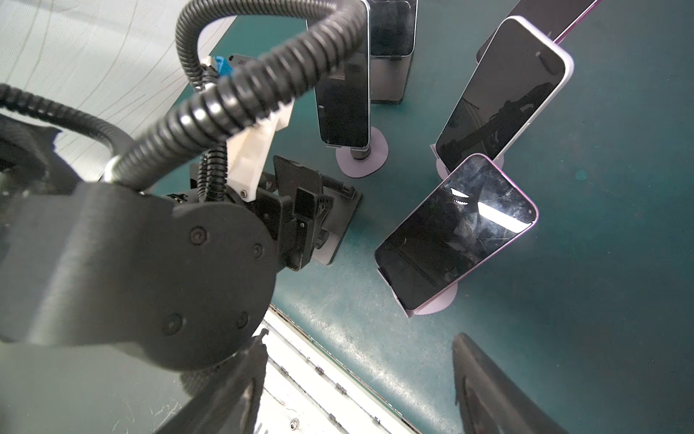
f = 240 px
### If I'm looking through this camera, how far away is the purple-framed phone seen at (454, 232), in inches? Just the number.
8.4

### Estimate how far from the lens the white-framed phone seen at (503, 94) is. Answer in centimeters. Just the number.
21.3

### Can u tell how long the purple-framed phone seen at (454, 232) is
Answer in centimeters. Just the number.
14.7

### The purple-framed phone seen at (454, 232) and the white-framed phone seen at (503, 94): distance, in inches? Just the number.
4.8

